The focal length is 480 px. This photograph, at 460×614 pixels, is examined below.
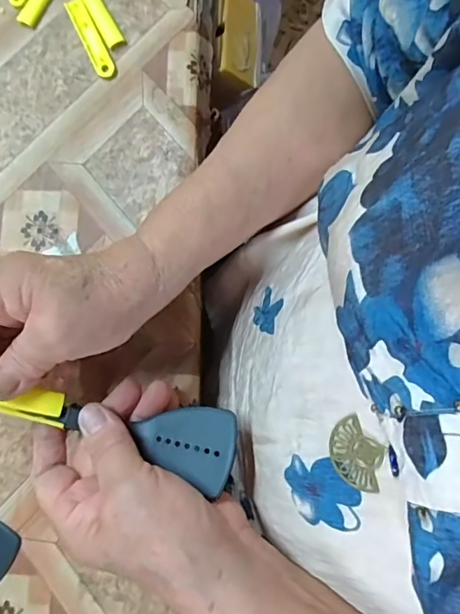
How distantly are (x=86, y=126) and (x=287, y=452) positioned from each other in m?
0.274

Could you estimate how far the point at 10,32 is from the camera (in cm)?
37.2

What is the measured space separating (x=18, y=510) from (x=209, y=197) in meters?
0.241

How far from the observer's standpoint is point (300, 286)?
10.94 inches

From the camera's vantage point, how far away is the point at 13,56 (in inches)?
14.47

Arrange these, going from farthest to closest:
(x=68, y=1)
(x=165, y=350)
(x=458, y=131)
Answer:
(x=68, y=1) → (x=165, y=350) → (x=458, y=131)

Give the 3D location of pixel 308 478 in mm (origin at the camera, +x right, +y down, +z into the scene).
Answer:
(41, 90, 259)

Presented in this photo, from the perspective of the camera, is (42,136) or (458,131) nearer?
(458,131)

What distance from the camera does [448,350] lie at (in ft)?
0.551

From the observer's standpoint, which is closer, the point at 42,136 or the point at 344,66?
the point at 344,66

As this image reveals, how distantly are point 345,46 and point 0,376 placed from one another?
0.279 meters

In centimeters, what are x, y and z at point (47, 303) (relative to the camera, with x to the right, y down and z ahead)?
(-9.5, -0.2, 24.6)

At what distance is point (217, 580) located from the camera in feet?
0.774

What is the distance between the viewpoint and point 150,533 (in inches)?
9.27

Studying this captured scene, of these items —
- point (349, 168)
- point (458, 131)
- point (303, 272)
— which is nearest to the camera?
point (458, 131)

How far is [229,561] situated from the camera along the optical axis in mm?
242

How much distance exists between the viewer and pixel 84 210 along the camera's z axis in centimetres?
35.1

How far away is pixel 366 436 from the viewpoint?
242 mm

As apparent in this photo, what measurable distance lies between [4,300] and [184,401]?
0.450 feet

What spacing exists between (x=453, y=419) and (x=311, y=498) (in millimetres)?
114

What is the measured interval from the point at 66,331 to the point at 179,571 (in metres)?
0.129

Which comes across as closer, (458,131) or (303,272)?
(458,131)

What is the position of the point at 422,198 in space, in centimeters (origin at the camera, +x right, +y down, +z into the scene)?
(6.9, -3.9, 17.2)
